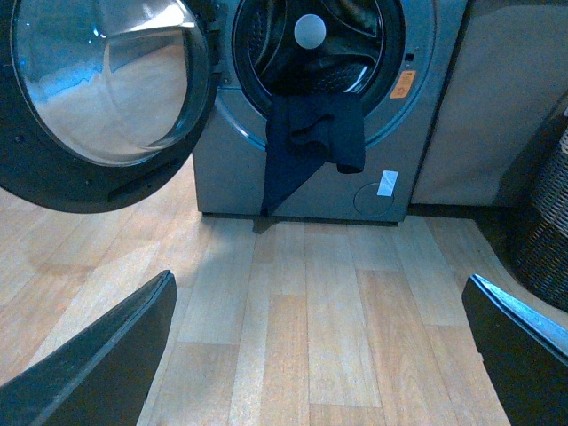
(1) Give the depth of pixel (138, 351) relative to the camera. Say it as you would aloud.
Solution: eight centimetres
(2) Say whether pixel (546, 233) is located less than 60 centimetres from the camera that shot this. Write 1 for yes and 0 for no.
Solution: 0
(3) How far away does pixel (532, 341) sit from the point where this was shot? Say it as you would aloud.
Solution: eight centimetres
(4) Is it pixel (115, 382) or pixel (194, 303) that's closer to the camera?
Solution: pixel (115, 382)
(5) How much distance separates the camera from pixel (174, 390)? Say it as you would aloud.
Solution: sixty-three centimetres
(6) need distance pixel (174, 390) to pixel (546, 233)
Say it as you would aloud.
Solution: ninety-one centimetres
(7) 30 centimetres: is pixel (259, 388) farther than that from the camera? Write 1 for yes and 0 for no.
Solution: 1
